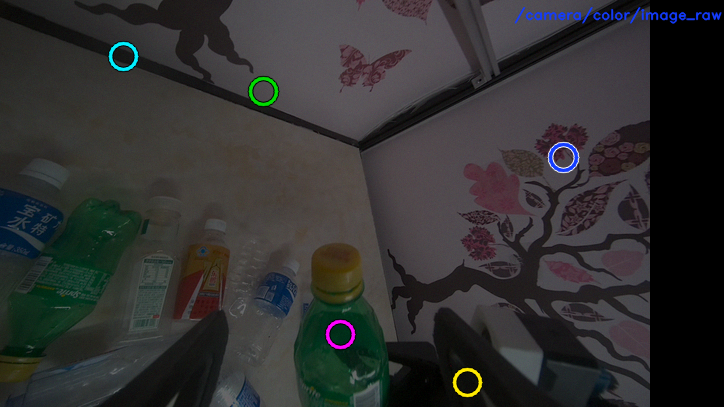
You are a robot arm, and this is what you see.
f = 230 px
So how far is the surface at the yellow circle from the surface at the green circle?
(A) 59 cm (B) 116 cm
A

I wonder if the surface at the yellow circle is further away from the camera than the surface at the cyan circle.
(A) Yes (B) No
B

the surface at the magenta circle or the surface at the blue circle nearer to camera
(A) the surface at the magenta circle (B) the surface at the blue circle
A

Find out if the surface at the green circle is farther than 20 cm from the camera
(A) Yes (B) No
A

